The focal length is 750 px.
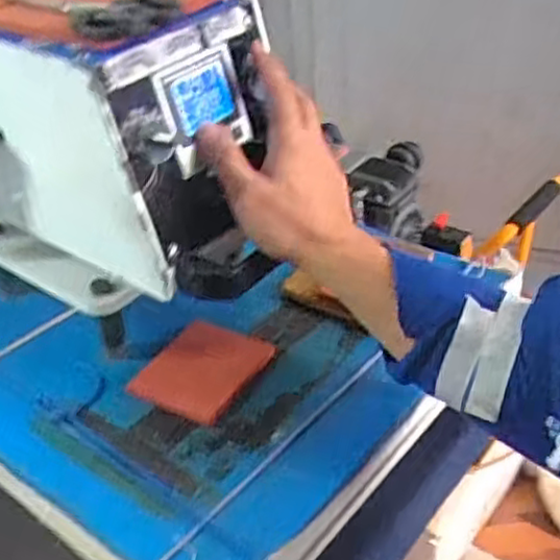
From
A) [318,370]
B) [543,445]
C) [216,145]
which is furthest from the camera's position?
[318,370]

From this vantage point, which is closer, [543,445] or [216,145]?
[543,445]

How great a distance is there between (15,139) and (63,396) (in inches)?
7.82

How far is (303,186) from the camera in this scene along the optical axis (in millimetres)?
504

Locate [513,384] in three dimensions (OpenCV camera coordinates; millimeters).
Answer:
(135, 61, 443)

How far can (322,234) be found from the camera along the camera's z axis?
0.49 meters

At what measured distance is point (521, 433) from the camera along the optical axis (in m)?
0.45

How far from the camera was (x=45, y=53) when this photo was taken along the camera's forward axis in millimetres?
467

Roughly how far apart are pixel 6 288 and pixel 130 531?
32.1 cm

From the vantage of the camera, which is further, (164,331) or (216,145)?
(164,331)

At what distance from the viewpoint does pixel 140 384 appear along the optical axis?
0.57 m

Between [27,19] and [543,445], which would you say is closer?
[543,445]

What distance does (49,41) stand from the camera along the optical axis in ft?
1.56

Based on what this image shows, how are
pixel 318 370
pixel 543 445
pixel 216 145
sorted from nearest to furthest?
1. pixel 543 445
2. pixel 216 145
3. pixel 318 370

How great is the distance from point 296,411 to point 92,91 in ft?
0.89

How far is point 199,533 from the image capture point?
46.6 cm

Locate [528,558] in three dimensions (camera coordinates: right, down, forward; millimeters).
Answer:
(527, 593, 1622)

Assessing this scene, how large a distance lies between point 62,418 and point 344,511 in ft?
0.72

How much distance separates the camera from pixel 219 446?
1.726 ft

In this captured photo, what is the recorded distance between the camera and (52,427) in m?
0.55

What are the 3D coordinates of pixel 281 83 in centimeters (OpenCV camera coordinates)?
(0.0, -13.4, 51.2)

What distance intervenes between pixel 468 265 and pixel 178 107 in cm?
31.6

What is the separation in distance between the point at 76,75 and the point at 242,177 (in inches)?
4.75
